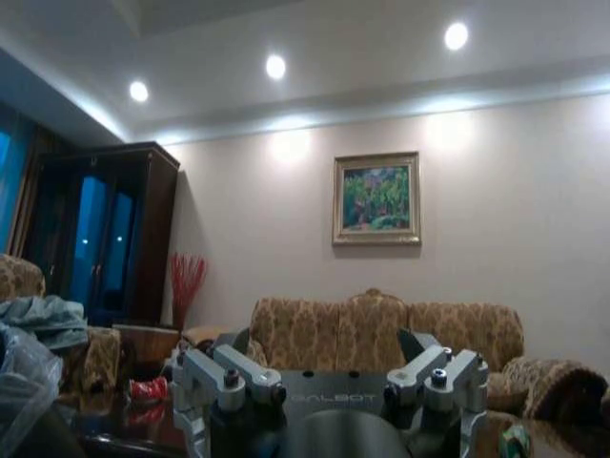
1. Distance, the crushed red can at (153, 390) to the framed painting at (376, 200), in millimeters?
Around 2189 millimeters, point to point.
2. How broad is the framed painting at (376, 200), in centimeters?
I'd put it at 74.7 centimeters.
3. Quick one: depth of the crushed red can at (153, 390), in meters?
Roughly 0.996 meters from the viewpoint.
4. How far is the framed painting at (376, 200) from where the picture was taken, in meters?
I'd estimate 2.778 meters.
